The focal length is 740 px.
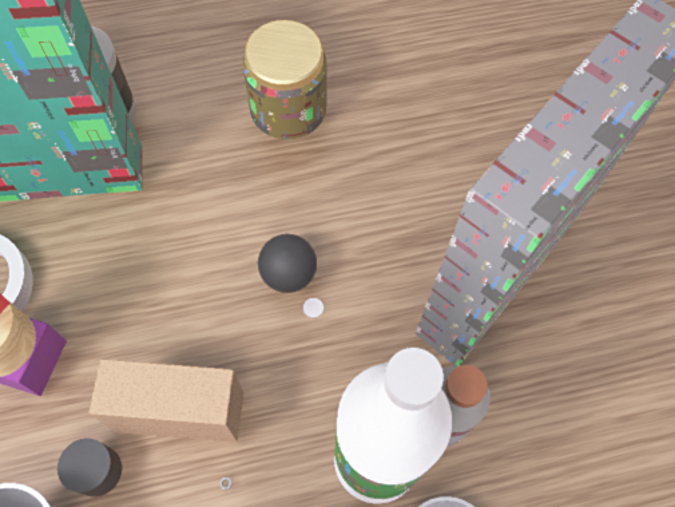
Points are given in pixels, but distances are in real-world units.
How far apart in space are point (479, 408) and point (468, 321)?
69mm

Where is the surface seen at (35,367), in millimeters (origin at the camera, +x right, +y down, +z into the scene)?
(-266, 100, 650)

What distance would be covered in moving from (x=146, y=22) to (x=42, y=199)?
0.247 meters

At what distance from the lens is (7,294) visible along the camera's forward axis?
69.2 centimetres

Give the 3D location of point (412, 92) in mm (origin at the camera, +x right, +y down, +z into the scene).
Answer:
(83, -179, 820)

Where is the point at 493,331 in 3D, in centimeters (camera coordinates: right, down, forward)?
(15.1, 7.5, 71.1)

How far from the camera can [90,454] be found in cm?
62.0

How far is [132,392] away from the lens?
23.43 inches

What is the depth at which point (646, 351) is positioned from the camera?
0.706m

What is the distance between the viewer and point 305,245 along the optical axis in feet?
2.266

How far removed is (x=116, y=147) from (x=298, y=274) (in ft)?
0.679

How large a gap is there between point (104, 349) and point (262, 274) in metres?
0.165

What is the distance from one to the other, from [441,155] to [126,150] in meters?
0.325

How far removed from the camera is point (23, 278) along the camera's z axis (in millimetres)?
700

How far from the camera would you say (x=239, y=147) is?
2.586 feet

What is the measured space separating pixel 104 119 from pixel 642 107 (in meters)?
0.436

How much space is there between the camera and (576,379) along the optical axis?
0.694m

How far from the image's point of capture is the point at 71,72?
58.4 cm
